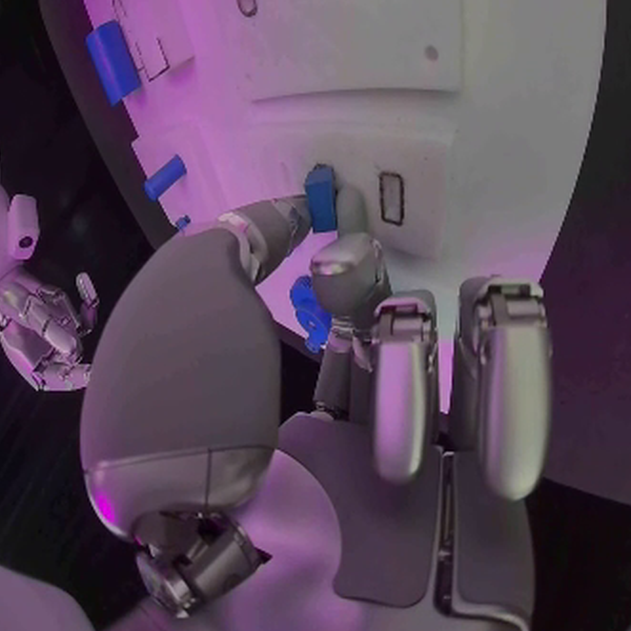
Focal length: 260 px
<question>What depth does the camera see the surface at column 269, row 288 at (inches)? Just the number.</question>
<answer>12</answer>
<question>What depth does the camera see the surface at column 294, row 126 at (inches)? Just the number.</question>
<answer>5</answer>
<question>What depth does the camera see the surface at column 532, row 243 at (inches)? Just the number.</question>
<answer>4</answer>
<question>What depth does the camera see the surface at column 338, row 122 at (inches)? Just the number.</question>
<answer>4</answer>
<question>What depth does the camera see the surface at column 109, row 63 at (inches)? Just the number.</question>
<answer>5</answer>
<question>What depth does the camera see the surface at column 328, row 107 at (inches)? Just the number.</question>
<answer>4</answer>
